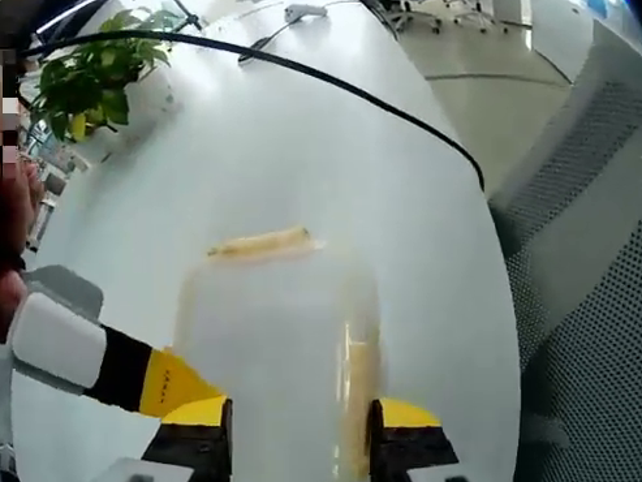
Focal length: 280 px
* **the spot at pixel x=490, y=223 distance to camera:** 19.1 cm
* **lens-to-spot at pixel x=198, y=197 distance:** 31.7 cm
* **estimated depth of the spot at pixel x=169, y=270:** 27.5 cm
